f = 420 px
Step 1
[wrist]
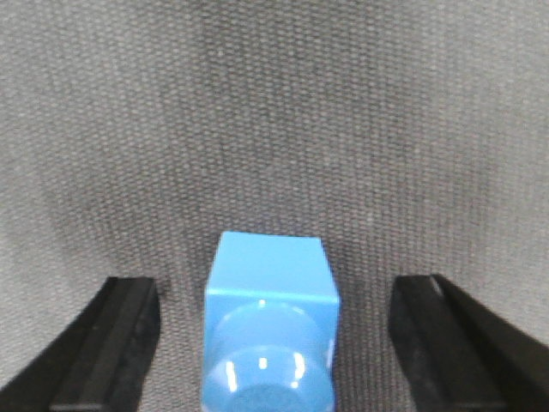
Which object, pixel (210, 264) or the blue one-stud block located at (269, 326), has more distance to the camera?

pixel (210, 264)

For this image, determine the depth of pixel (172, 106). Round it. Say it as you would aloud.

twelve centimetres

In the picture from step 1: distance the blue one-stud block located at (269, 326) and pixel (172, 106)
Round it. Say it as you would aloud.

seven centimetres

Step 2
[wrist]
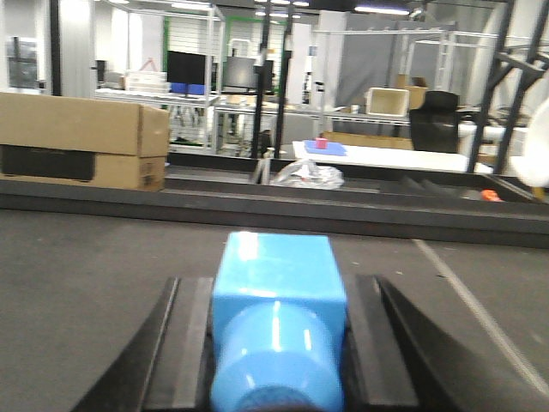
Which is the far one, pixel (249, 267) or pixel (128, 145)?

pixel (128, 145)

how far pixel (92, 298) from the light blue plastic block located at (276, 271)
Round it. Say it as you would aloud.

seventy centimetres

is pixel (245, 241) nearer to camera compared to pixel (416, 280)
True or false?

true

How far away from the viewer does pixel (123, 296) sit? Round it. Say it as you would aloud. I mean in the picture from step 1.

ten centimetres

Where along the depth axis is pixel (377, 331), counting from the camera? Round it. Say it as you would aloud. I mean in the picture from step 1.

fourteen centimetres

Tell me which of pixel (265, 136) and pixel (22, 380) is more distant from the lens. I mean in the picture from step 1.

pixel (265, 136)

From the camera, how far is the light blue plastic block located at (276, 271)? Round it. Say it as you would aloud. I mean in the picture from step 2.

ten centimetres

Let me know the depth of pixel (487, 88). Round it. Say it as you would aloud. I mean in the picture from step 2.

one hundred eighty-nine centimetres

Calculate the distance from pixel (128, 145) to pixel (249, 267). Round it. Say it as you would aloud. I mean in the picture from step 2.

one hundred one centimetres

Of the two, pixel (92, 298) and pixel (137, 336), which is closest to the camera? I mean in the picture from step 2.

pixel (137, 336)

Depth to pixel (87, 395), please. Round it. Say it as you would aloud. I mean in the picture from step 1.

seven centimetres

